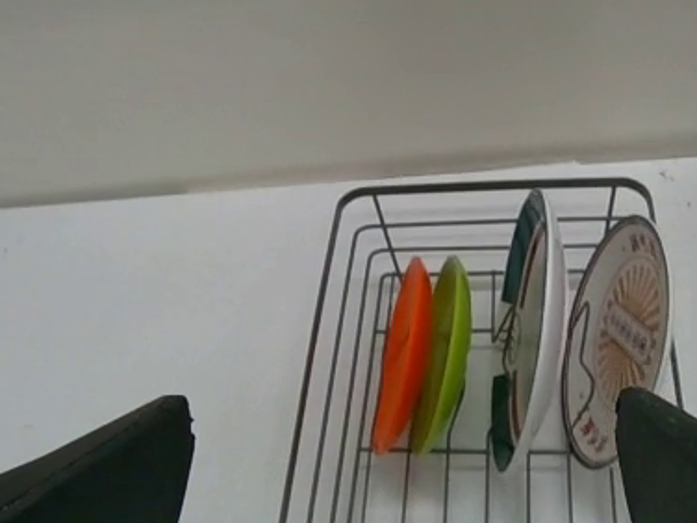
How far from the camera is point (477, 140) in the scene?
72.4 centimetres

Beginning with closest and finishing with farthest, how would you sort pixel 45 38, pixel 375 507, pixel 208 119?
1. pixel 375 507
2. pixel 45 38
3. pixel 208 119

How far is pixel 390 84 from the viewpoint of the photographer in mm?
685

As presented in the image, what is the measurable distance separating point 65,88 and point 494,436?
1.677 ft

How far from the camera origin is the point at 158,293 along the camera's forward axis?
0.734 meters

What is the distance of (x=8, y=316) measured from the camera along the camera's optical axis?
0.758 m

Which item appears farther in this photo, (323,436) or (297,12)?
(297,12)

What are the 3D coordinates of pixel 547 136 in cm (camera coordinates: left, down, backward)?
(-19.6, -12.2, -71.1)

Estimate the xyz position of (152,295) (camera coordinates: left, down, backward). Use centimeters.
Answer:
(18.8, 3.4, -73.4)

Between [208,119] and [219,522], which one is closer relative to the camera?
[219,522]

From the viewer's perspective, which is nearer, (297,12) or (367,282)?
(297,12)

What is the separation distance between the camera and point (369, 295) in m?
0.676

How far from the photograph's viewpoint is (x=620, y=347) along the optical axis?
48.9cm

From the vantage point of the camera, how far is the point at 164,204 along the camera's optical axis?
0.810 meters

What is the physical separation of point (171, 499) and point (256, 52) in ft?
1.918

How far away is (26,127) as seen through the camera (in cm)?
77.2

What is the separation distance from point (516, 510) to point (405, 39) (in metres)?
0.403

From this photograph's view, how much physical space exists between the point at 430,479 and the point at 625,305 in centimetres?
19.9

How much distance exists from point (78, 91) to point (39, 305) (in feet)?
0.693

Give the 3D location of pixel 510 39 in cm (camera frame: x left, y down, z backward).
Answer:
(-14.1, -19.1, -63.4)

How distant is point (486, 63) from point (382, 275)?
8.35 inches

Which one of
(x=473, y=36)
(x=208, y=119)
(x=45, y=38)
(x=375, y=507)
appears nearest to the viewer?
(x=375, y=507)

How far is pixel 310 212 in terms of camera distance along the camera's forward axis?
75.7cm
